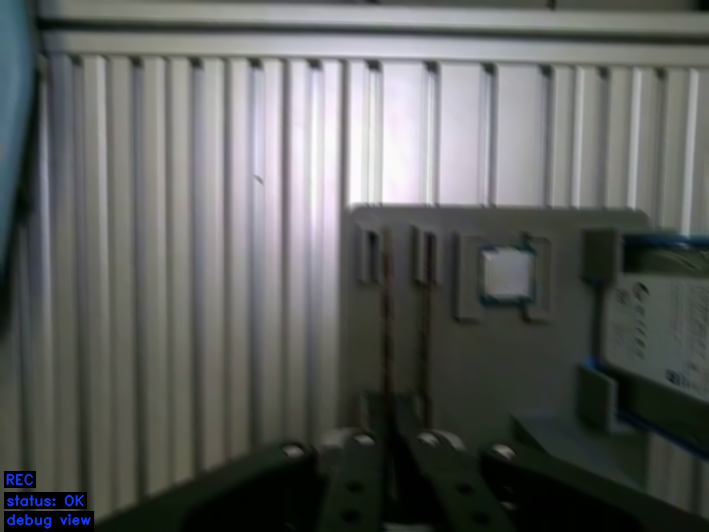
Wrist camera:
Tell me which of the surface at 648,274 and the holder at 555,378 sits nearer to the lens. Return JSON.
{"estimate": "surface at 648,274"}
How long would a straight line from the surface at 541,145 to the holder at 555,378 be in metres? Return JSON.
{"estimate_m": 0.160}
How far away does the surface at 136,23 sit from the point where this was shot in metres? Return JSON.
{"estimate_m": 0.287}
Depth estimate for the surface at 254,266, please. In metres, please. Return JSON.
{"estimate_m": 0.299}
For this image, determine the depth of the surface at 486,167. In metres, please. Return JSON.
{"estimate_m": 0.297}
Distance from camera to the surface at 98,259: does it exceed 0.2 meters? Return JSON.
{"estimate": true}
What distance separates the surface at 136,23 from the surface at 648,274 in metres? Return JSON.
{"estimate_m": 0.355}
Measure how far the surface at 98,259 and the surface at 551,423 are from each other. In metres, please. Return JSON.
{"estimate_m": 0.324}
